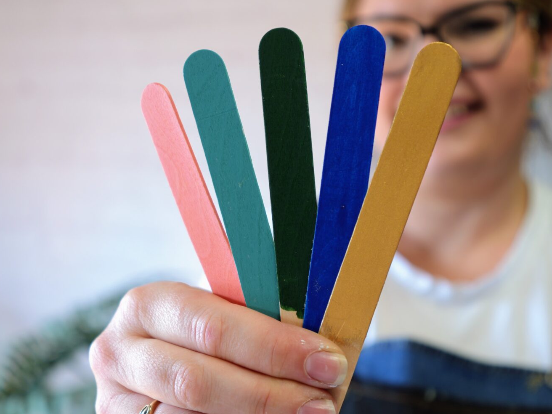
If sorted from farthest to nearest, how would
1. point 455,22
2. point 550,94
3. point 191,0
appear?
point 191,0
point 550,94
point 455,22

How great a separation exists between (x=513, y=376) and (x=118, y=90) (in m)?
1.27

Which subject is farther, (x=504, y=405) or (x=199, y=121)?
(x=504, y=405)

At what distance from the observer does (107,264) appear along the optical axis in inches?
71.2

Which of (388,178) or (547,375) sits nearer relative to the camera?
(388,178)

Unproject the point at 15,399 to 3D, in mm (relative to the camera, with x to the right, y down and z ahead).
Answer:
(-583, 430, 1454)

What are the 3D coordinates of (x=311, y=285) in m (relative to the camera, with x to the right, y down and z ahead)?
(0.02, 0.04, 0.38)

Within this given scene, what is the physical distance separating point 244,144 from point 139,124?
4.61ft

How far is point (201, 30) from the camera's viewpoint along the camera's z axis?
1.68 meters

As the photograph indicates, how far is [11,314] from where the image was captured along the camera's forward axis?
1935 millimetres

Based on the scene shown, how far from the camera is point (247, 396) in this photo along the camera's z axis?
1.20 ft

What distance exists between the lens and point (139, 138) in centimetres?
174

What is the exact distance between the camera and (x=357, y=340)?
0.38 m

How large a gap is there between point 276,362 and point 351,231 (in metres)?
0.08

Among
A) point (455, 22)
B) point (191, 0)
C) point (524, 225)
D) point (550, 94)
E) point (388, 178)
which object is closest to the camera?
point (388, 178)

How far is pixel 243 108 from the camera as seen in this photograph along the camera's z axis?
63.4 inches

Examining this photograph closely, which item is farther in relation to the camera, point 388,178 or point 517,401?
point 517,401

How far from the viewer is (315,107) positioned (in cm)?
153

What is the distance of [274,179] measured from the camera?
380 mm

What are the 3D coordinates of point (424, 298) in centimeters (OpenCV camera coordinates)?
(21, 13, 94)

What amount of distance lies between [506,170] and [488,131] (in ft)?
0.34

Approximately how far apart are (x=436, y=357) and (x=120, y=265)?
3.65 ft

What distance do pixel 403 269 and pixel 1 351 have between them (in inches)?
57.1
